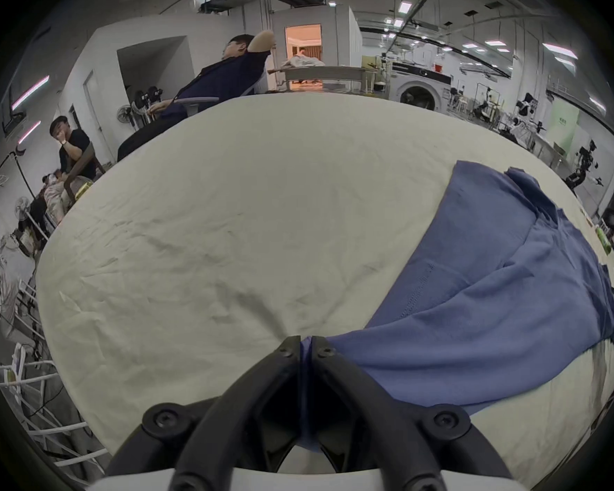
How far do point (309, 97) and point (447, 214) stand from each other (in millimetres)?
745

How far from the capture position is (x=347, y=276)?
13.4 centimetres

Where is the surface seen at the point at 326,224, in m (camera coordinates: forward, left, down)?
(0.167, -0.016, -0.018)

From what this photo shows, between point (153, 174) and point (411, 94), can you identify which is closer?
point (153, 174)

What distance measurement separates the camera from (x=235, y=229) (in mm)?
169

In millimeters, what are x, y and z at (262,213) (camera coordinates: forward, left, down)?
(181, 42, -31)

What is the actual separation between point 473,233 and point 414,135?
29.2 cm

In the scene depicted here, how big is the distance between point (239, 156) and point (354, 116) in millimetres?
323

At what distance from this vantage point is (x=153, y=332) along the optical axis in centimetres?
10.6

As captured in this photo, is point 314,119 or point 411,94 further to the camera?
point 411,94

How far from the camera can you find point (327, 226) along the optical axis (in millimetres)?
166

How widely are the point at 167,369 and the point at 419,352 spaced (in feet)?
0.516

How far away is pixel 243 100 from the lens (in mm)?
746

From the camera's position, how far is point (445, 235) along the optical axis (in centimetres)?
15.4

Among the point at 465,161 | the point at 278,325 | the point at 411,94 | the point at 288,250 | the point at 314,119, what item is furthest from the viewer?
the point at 411,94

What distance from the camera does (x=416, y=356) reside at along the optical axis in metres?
0.087

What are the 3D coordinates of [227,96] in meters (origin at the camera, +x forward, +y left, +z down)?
(0.876, 0.460, -0.874)

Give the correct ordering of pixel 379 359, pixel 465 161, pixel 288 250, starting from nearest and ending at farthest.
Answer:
pixel 379 359 < pixel 288 250 < pixel 465 161

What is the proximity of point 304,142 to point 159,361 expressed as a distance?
1.082 feet

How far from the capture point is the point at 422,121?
0.436 metres

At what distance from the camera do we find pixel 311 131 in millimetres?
330

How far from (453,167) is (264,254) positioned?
1.029 ft

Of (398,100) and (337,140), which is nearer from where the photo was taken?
(337,140)
